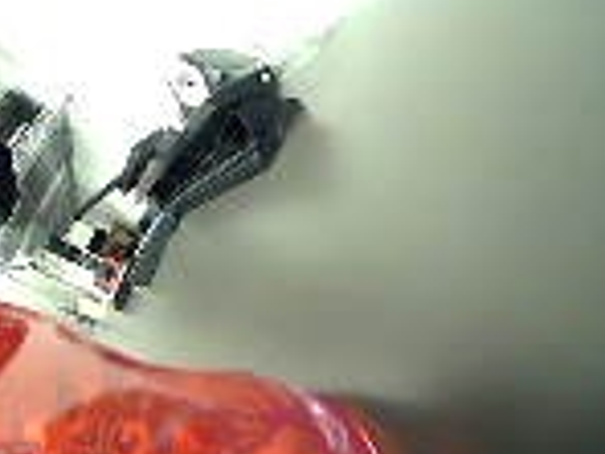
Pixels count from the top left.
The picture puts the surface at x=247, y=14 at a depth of 32 centimeters.
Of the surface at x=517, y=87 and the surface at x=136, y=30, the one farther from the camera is the surface at x=136, y=30.
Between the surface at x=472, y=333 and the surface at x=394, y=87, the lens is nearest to the surface at x=472, y=333.
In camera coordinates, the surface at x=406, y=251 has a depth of 8 centimeters.
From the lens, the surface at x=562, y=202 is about 5 centimeters away.
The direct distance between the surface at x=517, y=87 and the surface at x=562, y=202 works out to 5 centimeters.
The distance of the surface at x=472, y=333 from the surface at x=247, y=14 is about 39 centimeters.
